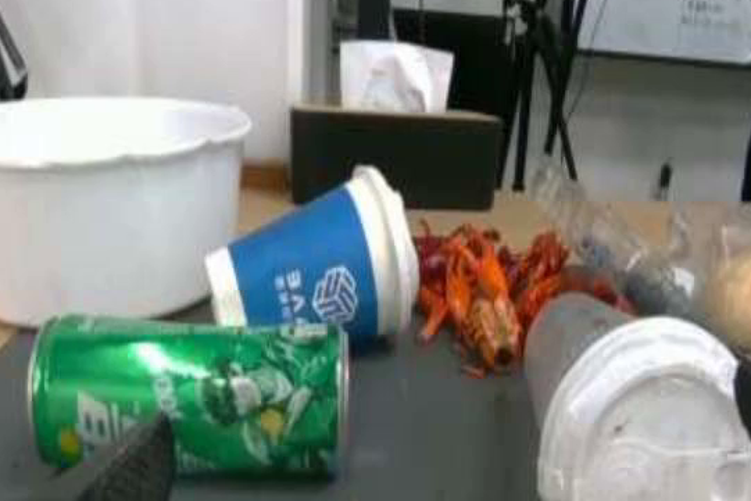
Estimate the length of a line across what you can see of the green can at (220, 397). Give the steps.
True size ≈ 14.2 cm
Opposite edges: (27, 391), (346, 402)
Size in the image = √((346 − 27)² + (402 − 391)²) = 319 px
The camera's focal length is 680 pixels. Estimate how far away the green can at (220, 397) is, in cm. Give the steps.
Depth = focal length × true size / size in the image = 680 × 14.2 / 319 = 30.3 cm
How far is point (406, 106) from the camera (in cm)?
75.8
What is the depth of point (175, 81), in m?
0.766
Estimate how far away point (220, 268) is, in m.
0.399
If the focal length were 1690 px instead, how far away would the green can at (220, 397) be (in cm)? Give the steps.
Depth = focal length × true size / size in the image = 1690 × 14.2 / 319 = 75.2 cm
